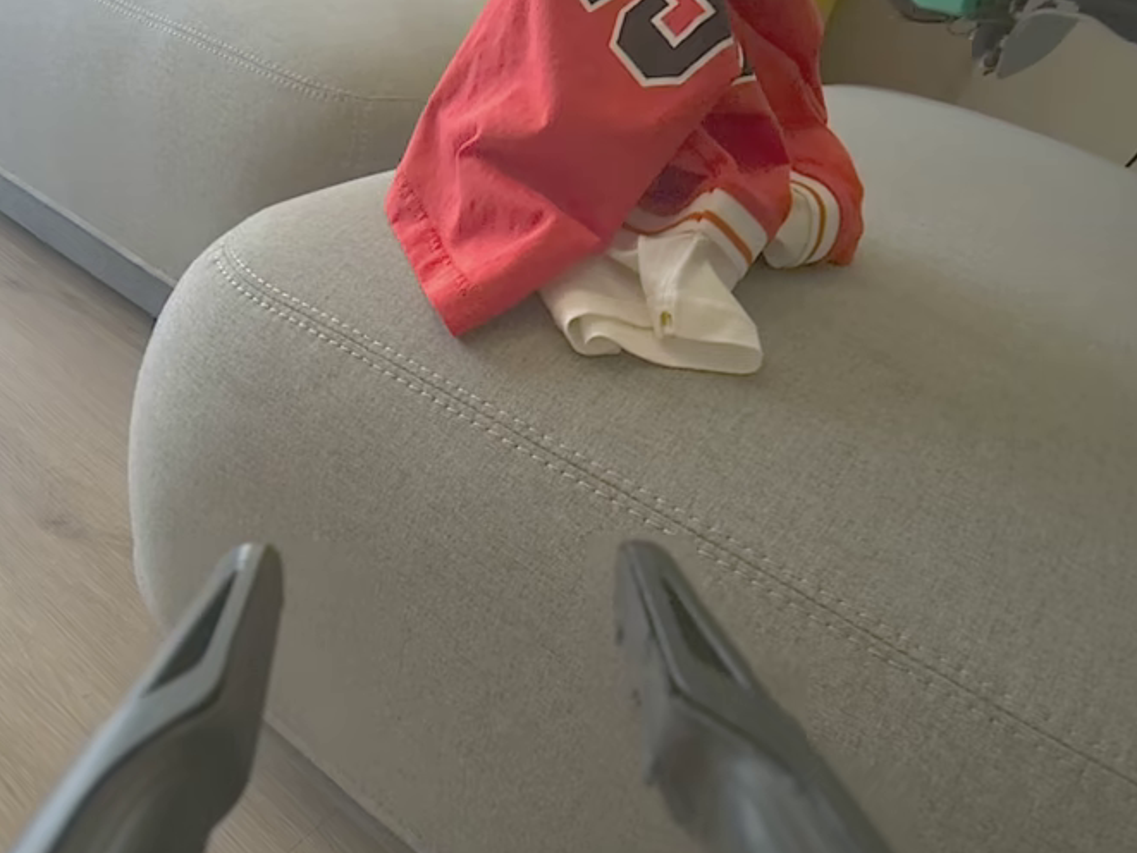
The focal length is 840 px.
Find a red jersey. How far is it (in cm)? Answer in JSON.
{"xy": [614, 100], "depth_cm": 34.0}
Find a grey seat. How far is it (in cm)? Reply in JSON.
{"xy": [838, 477], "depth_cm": 32.0}
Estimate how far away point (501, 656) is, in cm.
35.4
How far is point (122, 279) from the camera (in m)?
0.941
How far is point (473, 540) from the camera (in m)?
0.347
